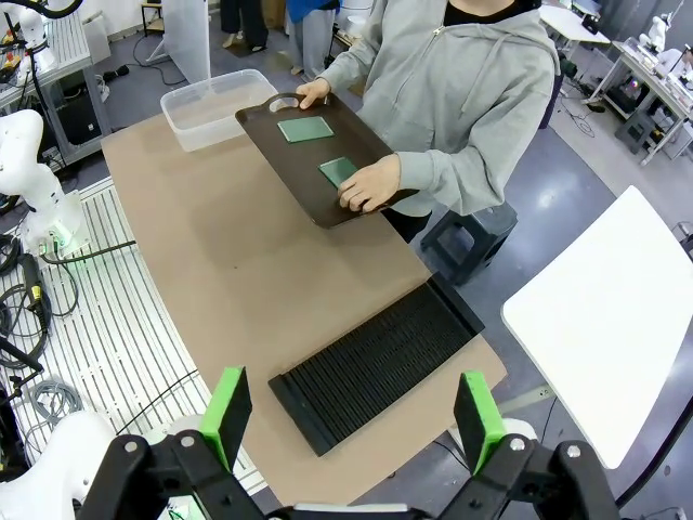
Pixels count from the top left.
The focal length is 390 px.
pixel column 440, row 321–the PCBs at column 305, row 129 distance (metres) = 0.55
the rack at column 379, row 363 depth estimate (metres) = 0.81
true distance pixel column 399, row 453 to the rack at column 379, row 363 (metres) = 0.20
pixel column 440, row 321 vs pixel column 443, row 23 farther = pixel column 440, row 321
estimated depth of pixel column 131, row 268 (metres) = 0.95
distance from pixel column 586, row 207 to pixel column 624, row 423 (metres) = 2.22
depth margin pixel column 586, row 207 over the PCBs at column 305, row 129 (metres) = 1.69
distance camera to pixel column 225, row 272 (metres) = 0.86
